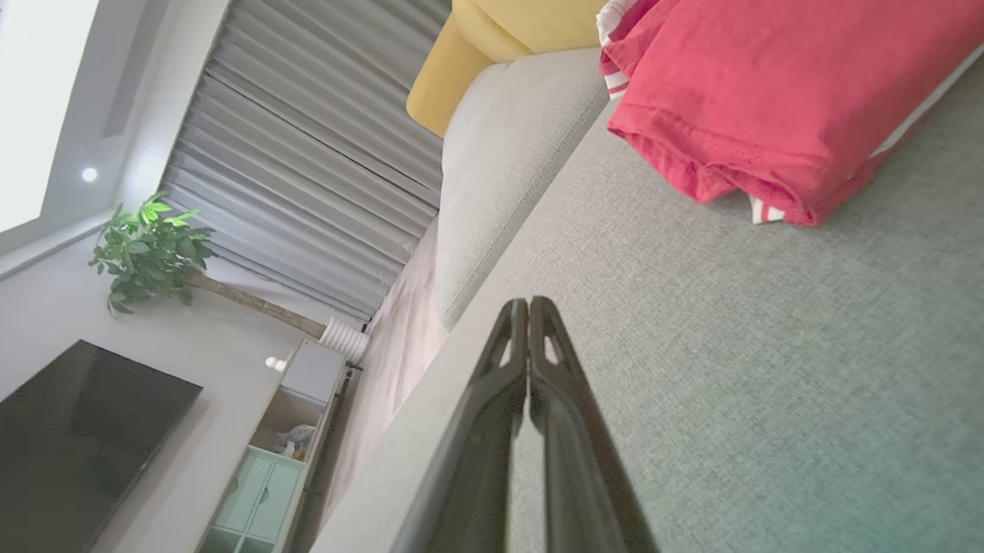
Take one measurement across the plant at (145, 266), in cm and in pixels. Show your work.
Real span ≈ 75.0 cm
Endpoints: (122, 313), (174, 210)
Span in the image = sqrt((174 - 122)^2 + (313 - 210)^2) = 115 px
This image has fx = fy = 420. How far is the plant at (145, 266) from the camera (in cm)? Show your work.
Distance = focal length * real span / span in the image = 420 * 75.0 / 115 = 273.9 cm
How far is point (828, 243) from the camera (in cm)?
15.2
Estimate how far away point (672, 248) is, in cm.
21.5
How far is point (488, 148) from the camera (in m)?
0.852
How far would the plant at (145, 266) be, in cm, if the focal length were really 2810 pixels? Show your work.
Distance = focal length * real span / span in the image = 2810 * 75.0 / 115 = 1832.6 cm
